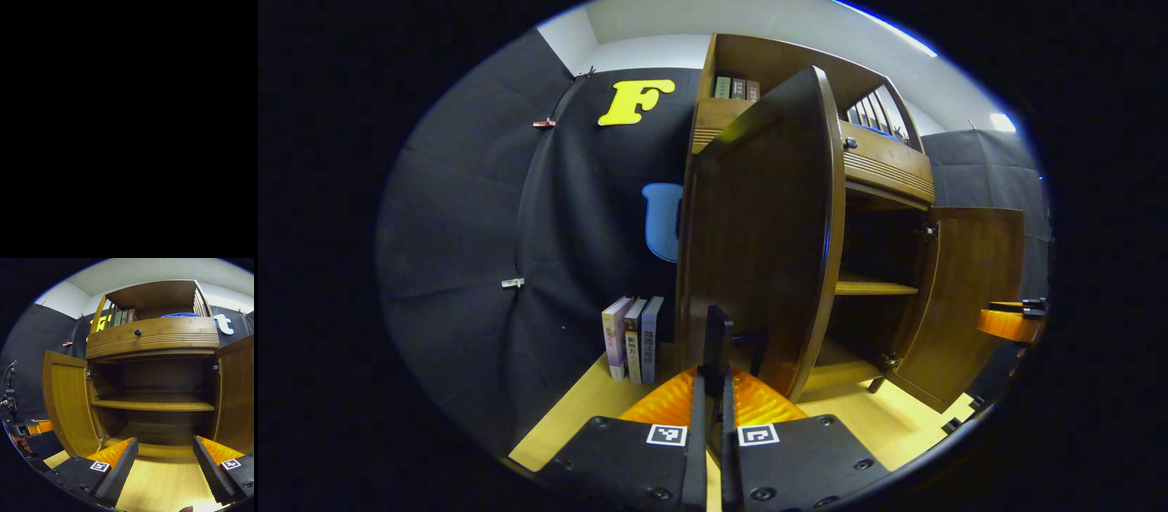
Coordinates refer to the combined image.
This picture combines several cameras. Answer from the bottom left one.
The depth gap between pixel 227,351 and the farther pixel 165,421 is 509mm.
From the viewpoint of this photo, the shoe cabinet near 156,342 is 348mm away.
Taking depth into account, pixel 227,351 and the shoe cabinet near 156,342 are 231mm apart.
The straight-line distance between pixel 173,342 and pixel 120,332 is 209mm.
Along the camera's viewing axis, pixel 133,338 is 381mm out.
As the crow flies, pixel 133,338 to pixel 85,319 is 981mm.
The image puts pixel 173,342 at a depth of 324mm.
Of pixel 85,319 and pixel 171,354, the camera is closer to pixel 171,354.
